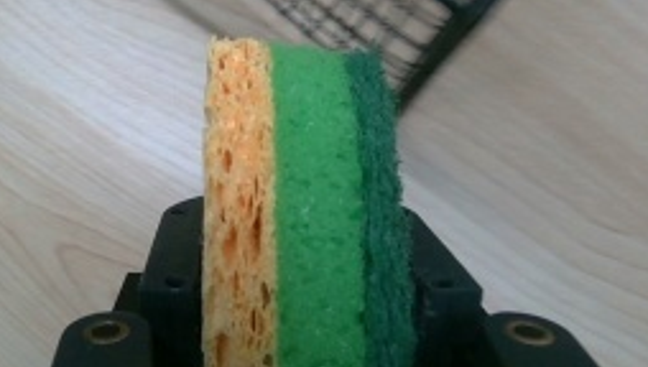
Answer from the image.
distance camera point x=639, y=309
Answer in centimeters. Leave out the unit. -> 21.7
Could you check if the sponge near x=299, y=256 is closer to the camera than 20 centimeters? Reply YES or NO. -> YES.
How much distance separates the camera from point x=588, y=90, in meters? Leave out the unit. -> 0.233
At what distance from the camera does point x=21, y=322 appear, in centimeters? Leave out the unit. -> 19.0
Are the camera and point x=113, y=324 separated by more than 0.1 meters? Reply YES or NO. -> NO.
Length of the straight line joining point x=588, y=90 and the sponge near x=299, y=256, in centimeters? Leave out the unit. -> 20.1
